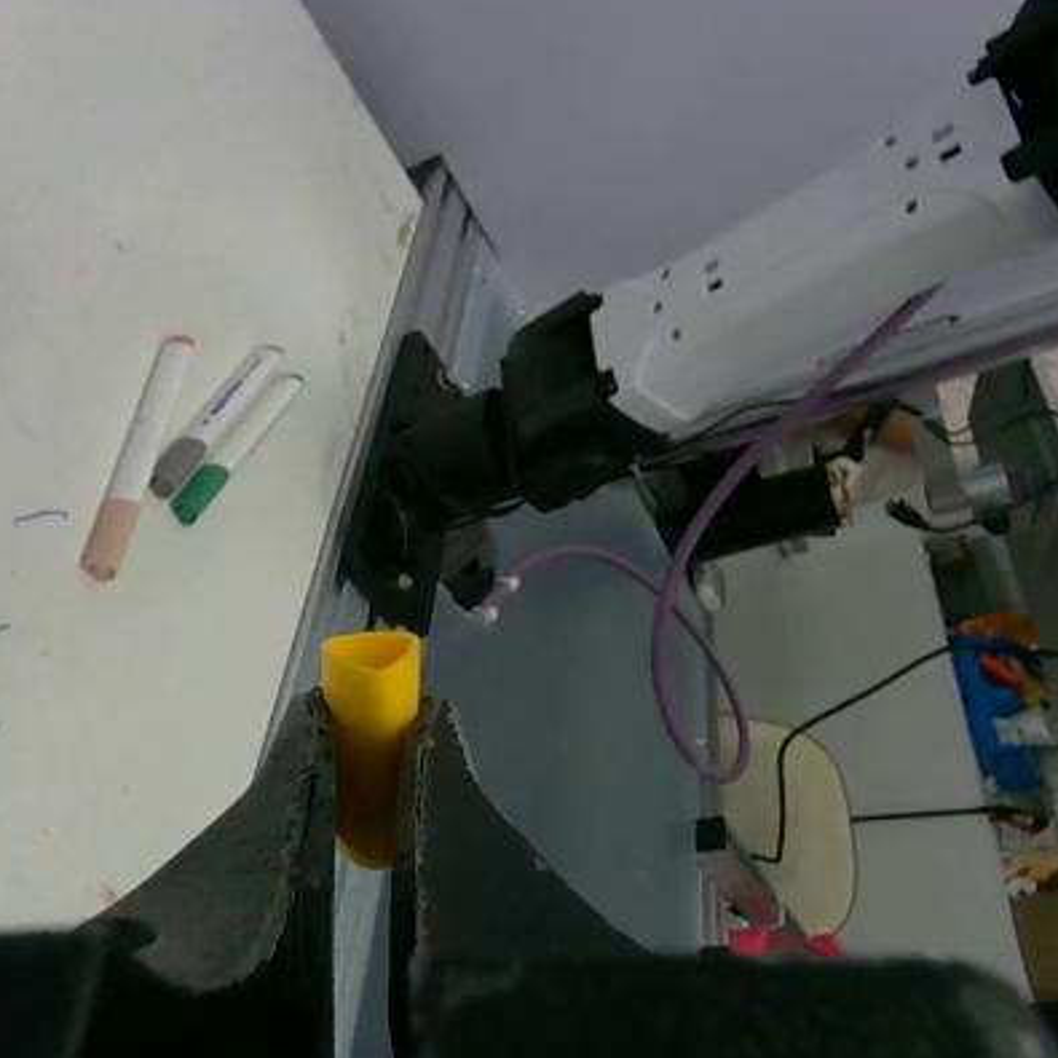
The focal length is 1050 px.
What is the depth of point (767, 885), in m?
0.95
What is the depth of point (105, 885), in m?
0.35
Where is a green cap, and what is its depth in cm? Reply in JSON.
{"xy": [210, 480], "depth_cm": 43.4}
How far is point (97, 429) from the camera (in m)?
0.40
